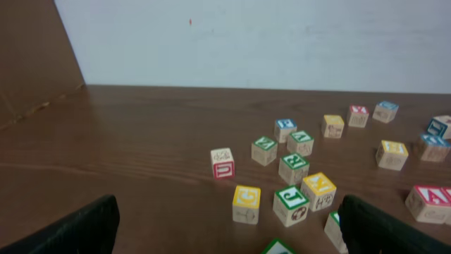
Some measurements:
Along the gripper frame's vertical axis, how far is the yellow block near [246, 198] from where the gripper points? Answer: Down by 11.7 cm.
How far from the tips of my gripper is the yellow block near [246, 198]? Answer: About 17.6 cm.
